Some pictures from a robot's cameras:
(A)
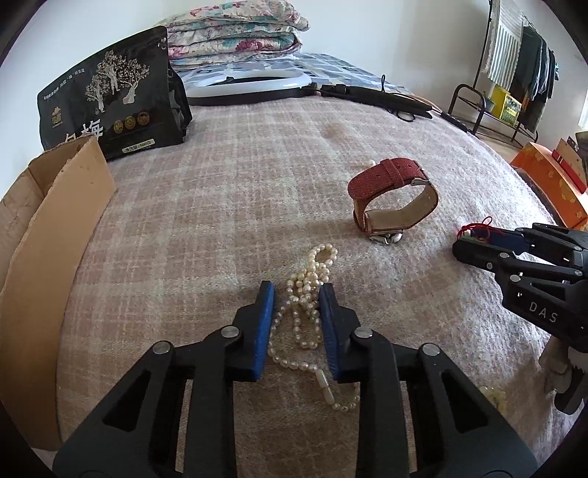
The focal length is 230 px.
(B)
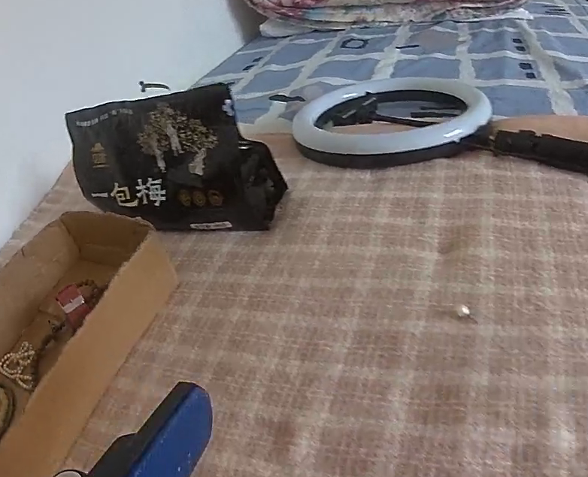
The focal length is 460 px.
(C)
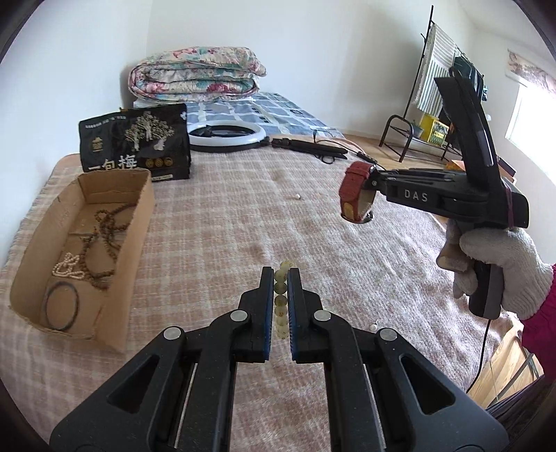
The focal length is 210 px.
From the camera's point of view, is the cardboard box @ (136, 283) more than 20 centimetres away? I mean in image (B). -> Yes
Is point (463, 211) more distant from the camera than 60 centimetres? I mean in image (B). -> No
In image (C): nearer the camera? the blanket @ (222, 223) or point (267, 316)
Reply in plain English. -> Of the blanket @ (222, 223) and point (267, 316), nearest the camera position is point (267, 316).
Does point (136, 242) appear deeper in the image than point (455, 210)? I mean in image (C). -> Yes
